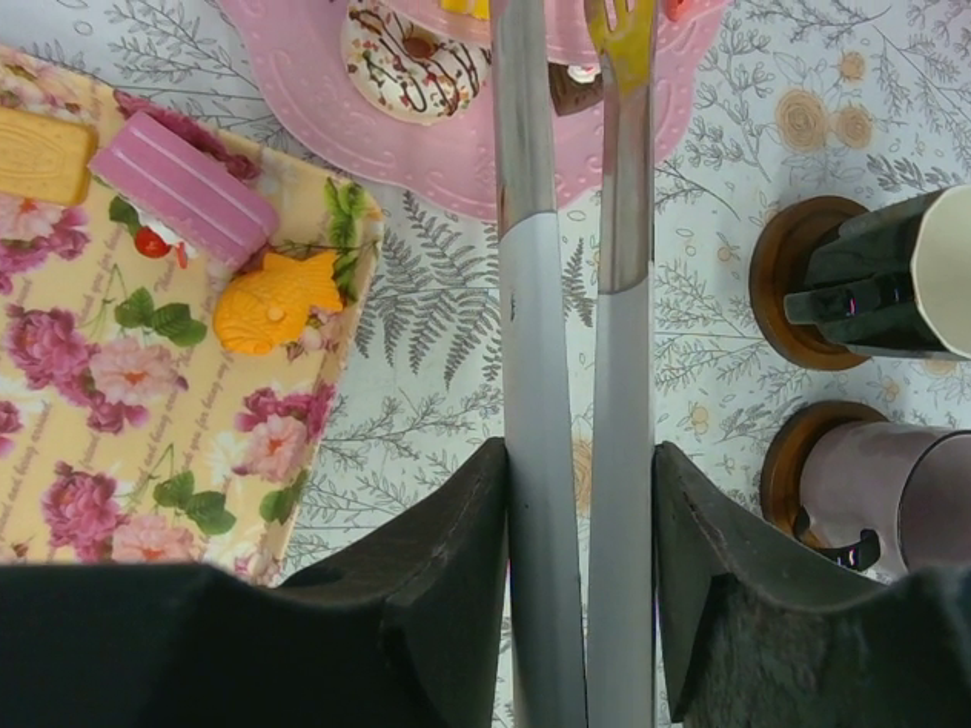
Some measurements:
- end effector lateral offset to the pink three-tier stand at pixel [312, 62] (cm): left 12.8
- the chocolate doughnut cake at pixel [417, 59] sideways distance from gripper (cm): left 7.6
- forward reach from fingertips to the black mug at pixel [911, 277] (cm): 14.2
- the chocolate doughnut cake at pixel [417, 59] ahead of fingertips along the approach axis (cm): 22.3
- gripper advance to level with the pink three-tier stand at pixel [312, 62] (cm): 23.1
- lateral correction for the black mug at pixel [911, 277]: right
